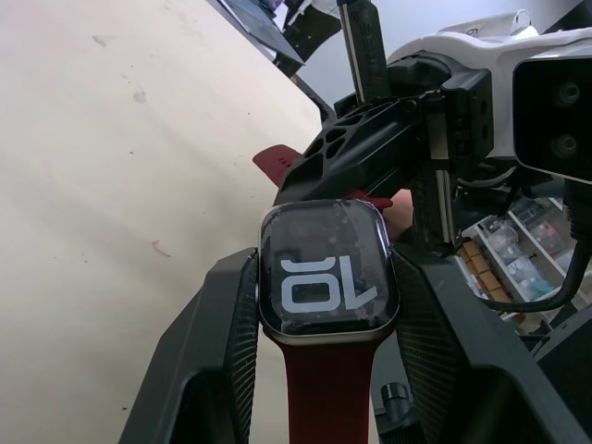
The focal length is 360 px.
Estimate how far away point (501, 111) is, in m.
0.137
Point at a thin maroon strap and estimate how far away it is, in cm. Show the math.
Position in the image: (327, 375)
Opposite edges: (288, 393), (368, 393)
Size in pixels = 368 − 288 = 80 px
Physical size ≈ 2.0 cm
Distance from the camera = focal length × physical size ÷ size in pixels = 360 × 2.0 ÷ 80 = 9.0 cm
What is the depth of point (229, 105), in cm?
31.9
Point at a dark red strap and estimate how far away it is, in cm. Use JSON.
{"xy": [274, 161], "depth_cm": 15.1}
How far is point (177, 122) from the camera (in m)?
0.242
